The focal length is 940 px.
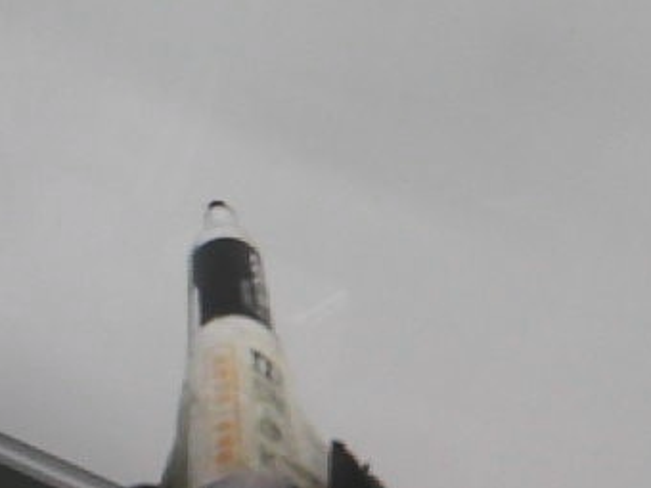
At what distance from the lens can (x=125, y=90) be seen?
35.5 centimetres

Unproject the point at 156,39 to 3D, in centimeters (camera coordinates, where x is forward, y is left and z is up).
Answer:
(34.3, 6.2, 7.4)

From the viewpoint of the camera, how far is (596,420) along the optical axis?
0.367m

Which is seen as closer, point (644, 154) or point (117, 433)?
point (644, 154)

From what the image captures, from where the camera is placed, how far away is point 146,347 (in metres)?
0.406

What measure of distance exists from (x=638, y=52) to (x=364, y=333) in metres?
0.141

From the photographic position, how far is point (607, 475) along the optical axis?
1.233 feet

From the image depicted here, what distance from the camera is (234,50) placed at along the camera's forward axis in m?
0.338

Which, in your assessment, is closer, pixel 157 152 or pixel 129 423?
pixel 157 152

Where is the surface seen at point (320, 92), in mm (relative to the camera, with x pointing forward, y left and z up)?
(337, 2, 53)

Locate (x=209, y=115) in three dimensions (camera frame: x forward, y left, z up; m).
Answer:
(0.351, 0.043, 0.048)

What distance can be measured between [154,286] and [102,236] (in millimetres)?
30

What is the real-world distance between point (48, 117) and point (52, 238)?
54 millimetres

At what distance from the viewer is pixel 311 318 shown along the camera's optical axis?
1.242ft

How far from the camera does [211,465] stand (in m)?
0.122

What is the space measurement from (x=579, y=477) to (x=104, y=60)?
0.245 metres

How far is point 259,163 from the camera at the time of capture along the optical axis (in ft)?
1.163

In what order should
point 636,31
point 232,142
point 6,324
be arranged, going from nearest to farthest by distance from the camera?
point 636,31 → point 232,142 → point 6,324

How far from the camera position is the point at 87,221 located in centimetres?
38.5

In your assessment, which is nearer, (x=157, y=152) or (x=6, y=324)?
(x=157, y=152)

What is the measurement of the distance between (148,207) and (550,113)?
0.156 meters

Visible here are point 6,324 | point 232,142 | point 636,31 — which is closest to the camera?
point 636,31

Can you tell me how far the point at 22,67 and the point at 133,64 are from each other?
0.157ft
